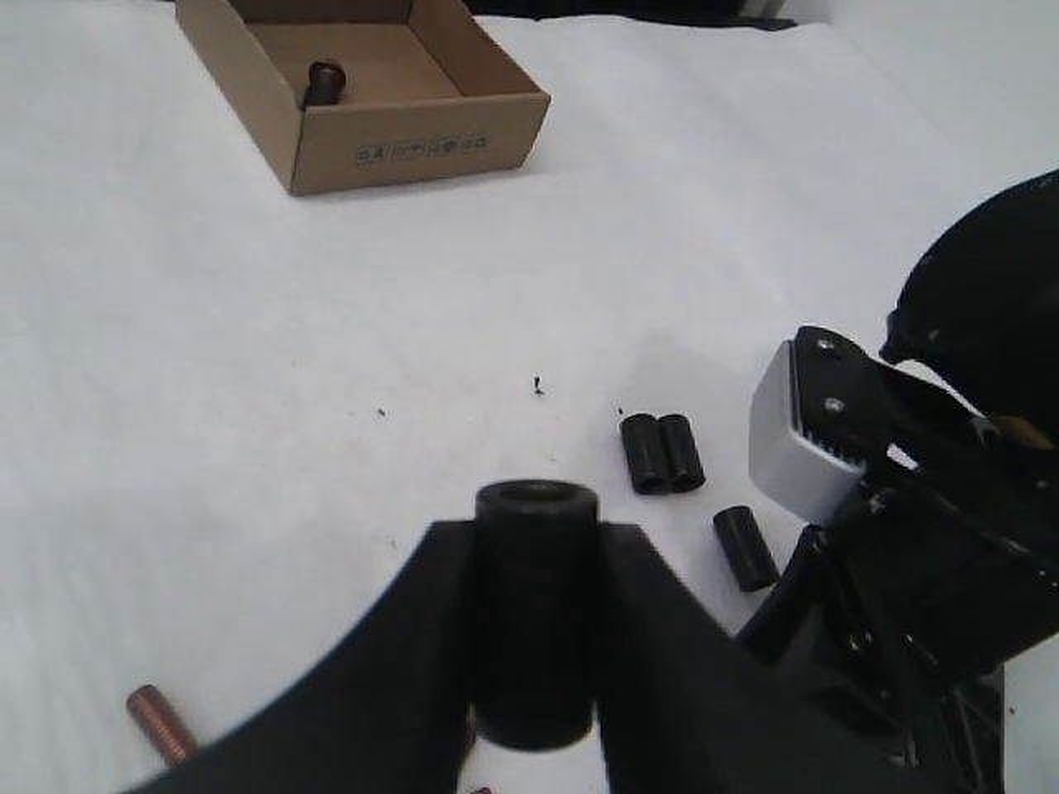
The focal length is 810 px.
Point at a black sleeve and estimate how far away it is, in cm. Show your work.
Pixel: (536, 622)
Endpoints: (531, 751), (537, 480)
Size in pixels = √((537 - 531)² + (751 - 480)²) = 271 px
True size ≈ 3.5 cm
Distance from the camera = focal length × true size / size in pixels = 810 × 3.5 / 271 = 10.5 cm
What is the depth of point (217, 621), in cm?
26.3
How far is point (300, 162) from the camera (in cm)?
38.5
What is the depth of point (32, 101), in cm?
37.5
